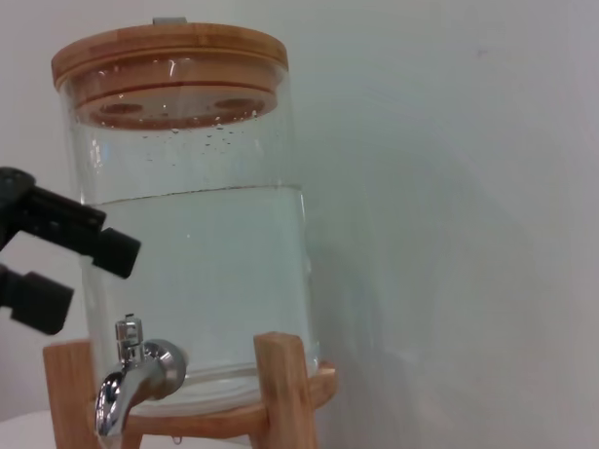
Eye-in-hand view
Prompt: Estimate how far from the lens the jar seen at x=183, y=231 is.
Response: 34.6 cm

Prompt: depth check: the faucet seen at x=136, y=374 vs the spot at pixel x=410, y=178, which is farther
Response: the spot at pixel x=410, y=178

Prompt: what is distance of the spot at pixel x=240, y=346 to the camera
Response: 35.1 cm

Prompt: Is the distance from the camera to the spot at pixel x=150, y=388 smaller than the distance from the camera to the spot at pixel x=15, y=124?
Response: yes

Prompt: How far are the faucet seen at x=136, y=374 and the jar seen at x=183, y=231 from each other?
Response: 8.4 cm

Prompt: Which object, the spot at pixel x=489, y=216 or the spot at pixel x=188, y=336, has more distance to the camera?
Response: the spot at pixel x=489, y=216

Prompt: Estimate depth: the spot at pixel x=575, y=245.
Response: 38.7 cm

